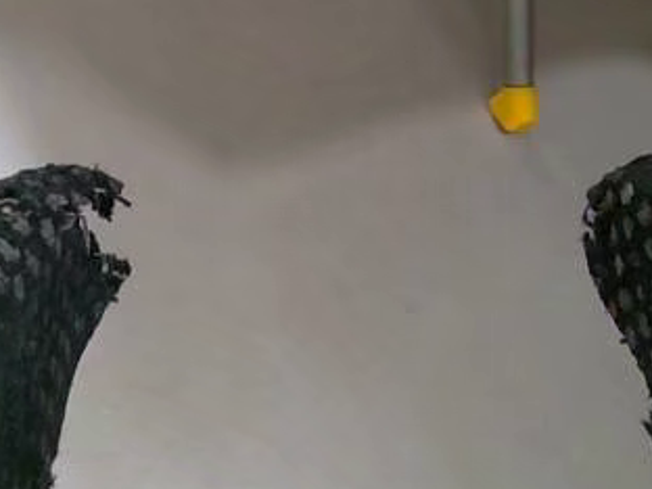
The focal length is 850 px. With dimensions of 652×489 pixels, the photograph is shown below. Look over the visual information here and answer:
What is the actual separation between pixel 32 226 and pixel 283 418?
1.376 ft

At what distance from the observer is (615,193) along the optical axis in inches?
3.90

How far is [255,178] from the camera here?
0.528 m

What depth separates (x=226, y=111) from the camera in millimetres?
534

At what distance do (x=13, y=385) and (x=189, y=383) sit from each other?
0.409 meters

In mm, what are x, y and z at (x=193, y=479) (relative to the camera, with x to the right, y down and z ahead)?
(-69, 120, 457)

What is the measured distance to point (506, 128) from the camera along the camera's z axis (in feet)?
2.147

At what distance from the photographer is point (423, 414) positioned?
20.85 inches

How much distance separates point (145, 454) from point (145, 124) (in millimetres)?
188

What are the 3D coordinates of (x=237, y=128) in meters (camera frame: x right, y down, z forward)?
(-0.056, -0.074, 0.534)

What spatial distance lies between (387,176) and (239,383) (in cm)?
18.1

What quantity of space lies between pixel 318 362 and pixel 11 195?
0.431m

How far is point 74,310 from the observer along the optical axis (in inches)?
3.42

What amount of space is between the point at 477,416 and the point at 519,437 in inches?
1.24

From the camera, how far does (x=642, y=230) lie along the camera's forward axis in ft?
0.303

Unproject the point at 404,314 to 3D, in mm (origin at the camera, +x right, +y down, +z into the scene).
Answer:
(48, 42, 548)

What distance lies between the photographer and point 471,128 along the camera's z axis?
643 millimetres

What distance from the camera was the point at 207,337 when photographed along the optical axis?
1.580ft
